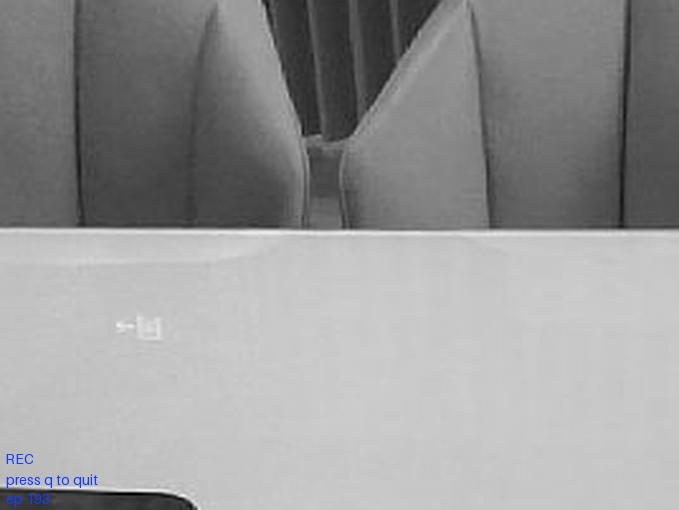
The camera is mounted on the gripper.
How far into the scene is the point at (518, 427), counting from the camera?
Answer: The camera is 59.1 centimetres from the point at (518, 427).
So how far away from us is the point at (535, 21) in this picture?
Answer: Estimated at 114.0 centimetres.
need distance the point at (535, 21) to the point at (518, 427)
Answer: My estimate is 63.1 centimetres.
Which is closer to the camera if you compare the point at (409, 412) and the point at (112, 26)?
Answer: Should be the point at (409, 412).
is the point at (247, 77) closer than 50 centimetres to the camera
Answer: No.
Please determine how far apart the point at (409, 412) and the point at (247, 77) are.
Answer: roughly 58.9 centimetres
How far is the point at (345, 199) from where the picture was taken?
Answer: The camera is 110.7 centimetres from the point at (345, 199).
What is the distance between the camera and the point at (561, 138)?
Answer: It's about 113.7 centimetres away.
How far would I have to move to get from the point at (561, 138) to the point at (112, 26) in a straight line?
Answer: 43.9 centimetres or so.
